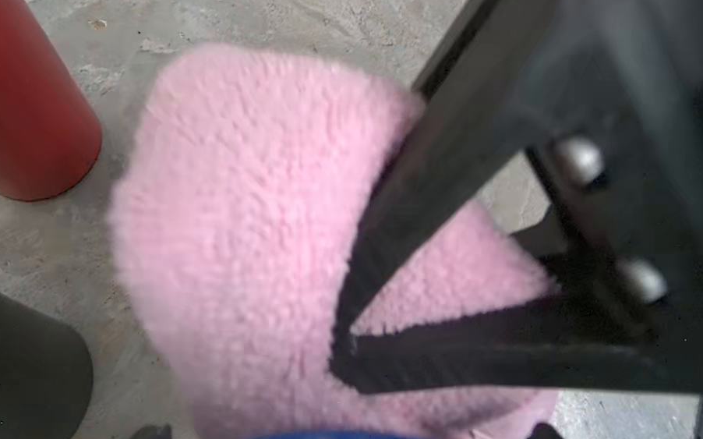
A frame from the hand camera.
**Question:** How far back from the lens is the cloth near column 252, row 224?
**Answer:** 87 mm.

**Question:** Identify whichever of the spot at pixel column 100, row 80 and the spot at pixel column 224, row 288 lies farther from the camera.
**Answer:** The spot at pixel column 100, row 80.

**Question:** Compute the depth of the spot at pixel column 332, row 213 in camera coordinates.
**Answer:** 87 mm.

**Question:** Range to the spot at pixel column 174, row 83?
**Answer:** 90 mm.

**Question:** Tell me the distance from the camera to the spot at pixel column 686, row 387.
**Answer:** 88 mm.

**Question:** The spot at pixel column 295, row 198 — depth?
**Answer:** 86 mm.

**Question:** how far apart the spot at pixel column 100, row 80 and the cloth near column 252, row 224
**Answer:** 272 mm.

